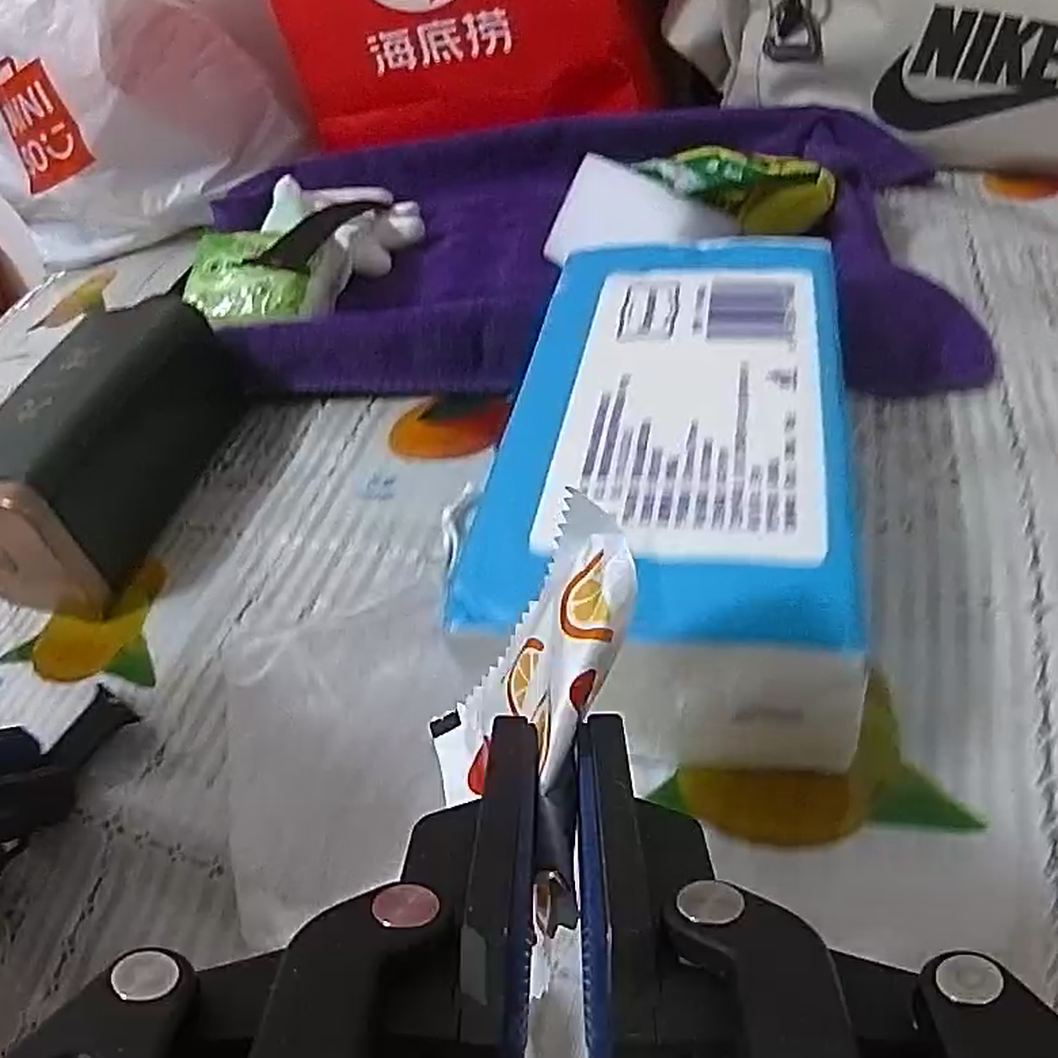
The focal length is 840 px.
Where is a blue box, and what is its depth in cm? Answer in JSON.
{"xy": [685, 391], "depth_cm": 20.8}
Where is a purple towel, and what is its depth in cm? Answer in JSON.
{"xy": [452, 323], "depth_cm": 30.4}
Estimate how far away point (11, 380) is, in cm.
45.3
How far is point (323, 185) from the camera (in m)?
0.48
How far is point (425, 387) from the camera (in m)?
0.32
